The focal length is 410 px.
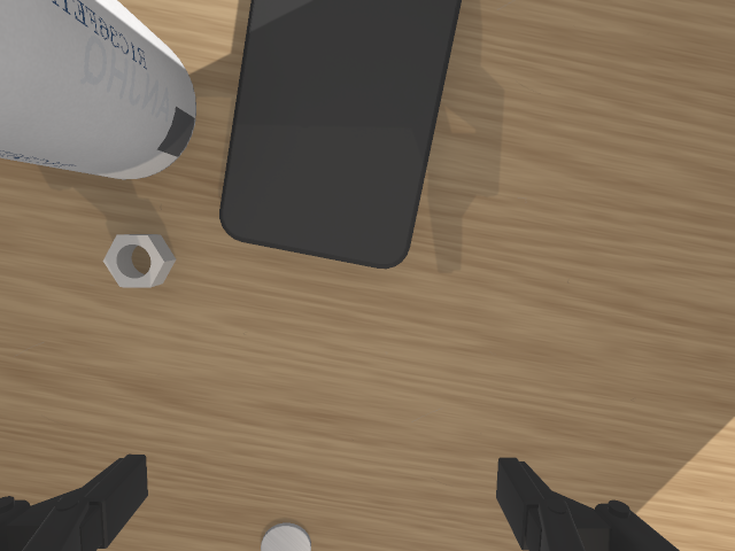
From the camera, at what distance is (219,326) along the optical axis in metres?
0.166

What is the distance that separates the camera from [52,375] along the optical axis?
167 millimetres

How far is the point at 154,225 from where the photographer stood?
16.0 centimetres

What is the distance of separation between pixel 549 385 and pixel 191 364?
14.7 centimetres

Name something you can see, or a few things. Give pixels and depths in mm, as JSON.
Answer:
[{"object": "nut", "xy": [125, 265], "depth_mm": 157}, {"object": "phone", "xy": [335, 125], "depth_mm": 149}, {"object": "coin", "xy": [286, 538], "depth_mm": 176}]

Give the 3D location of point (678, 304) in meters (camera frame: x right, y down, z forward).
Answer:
(0.126, 0.012, 0.168)

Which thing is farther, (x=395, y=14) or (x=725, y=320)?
(x=725, y=320)

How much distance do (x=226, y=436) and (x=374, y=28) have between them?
0.167m

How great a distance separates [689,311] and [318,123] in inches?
6.49

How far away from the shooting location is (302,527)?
17.8cm

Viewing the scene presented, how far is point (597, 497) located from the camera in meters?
0.178

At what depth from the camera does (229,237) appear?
161 mm

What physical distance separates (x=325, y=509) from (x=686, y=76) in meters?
0.224

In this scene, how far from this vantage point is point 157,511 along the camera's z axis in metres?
0.176

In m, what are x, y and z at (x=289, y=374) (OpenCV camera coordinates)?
(-0.032, 0.040, 0.169)

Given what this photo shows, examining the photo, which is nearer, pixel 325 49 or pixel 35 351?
pixel 325 49

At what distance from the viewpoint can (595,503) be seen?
0.179 m
